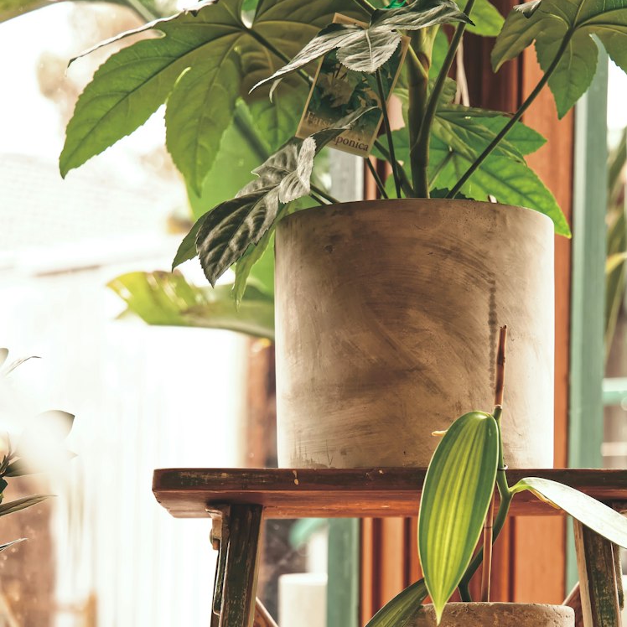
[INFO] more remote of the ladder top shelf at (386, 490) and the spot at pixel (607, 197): spot at pixel (607, 197)
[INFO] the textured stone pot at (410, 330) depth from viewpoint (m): 1.63
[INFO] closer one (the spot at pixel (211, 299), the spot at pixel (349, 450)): spot at pixel (349, 450)
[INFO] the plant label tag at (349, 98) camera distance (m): 1.65
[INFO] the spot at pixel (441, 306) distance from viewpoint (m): 1.63
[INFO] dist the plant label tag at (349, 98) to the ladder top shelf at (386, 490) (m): 0.31
